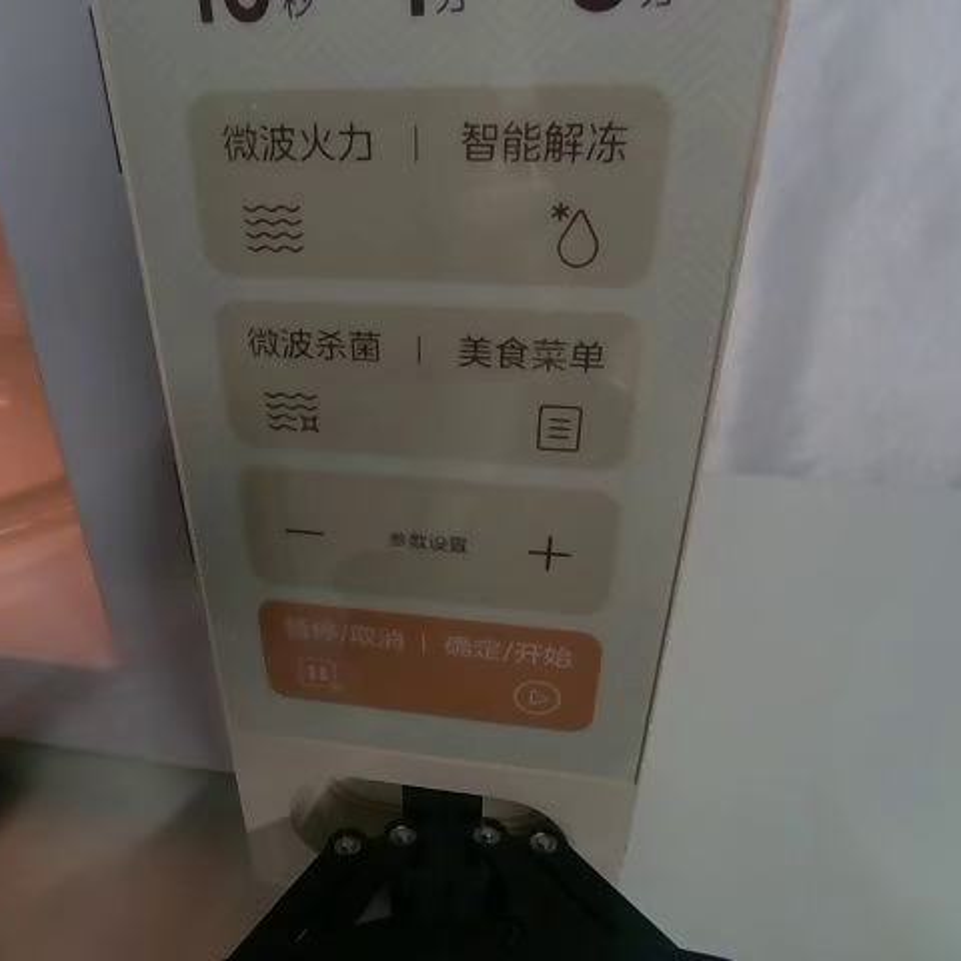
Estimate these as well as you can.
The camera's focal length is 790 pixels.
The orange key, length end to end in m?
~0.058 metres

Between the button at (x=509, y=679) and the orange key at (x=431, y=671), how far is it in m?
~0.013 metres

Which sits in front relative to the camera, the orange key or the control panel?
The control panel

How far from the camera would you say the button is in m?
~0.134 metres

